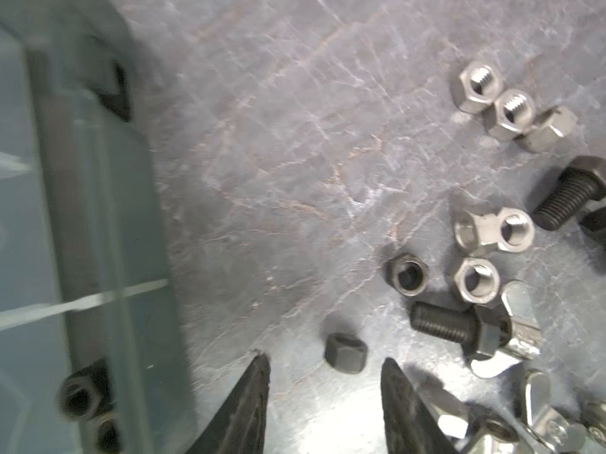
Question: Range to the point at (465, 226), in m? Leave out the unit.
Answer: 0.132

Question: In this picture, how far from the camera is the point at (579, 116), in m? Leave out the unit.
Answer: 0.143

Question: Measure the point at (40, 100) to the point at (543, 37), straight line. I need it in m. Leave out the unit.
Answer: 0.301

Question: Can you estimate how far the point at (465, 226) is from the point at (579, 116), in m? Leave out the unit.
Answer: 0.106

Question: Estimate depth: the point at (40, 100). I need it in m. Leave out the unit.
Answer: 0.155

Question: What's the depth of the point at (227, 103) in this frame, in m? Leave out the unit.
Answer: 0.152

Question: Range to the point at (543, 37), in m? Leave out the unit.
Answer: 0.145

